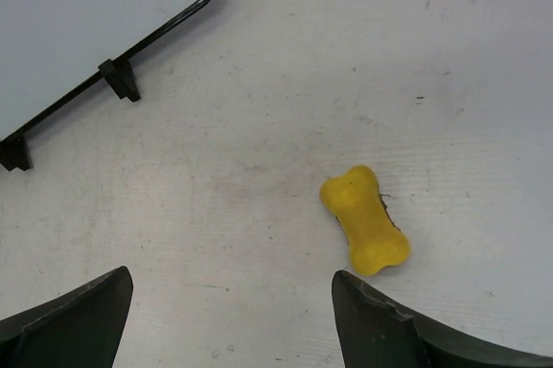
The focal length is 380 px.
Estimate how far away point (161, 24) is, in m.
0.30
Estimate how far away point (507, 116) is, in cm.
24.2
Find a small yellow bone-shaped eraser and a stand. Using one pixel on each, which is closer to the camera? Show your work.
Small yellow bone-shaped eraser: pixel (364, 218), depth ≈ 25.5 cm
Stand: pixel (118, 80), depth ≈ 31.6 cm
Comparison: 25.5 < 31.6
Closer to the camera: small yellow bone-shaped eraser
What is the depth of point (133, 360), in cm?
34.4
